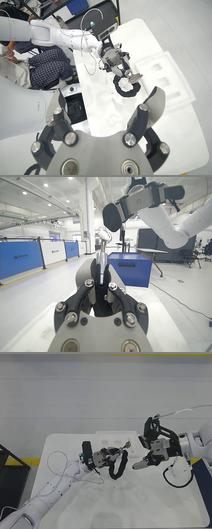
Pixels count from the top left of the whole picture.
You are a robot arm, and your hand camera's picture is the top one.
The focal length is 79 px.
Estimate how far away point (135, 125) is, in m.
0.07
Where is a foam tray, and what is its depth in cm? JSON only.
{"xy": [175, 77], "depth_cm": 40.6}
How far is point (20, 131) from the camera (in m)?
0.29
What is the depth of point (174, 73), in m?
0.41
